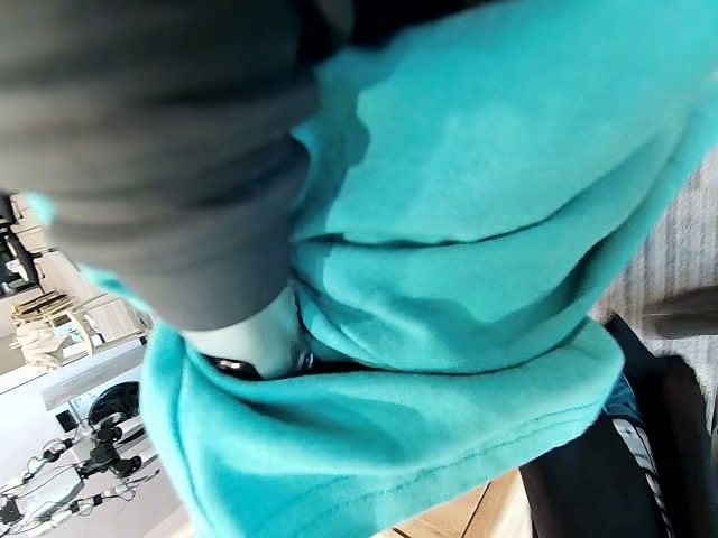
[INFO] sensor-to-pixel [300, 61] distance (inches): 4
[INFO] pixel [176, 178] z-depth (inches): 4
[INFO] pixel [44, 102] depth estimate (inches): 3
[INFO] camera depth of pixel [202, 57] (inches): 4
[INFO] depth to pixel [110, 142] (inches): 4
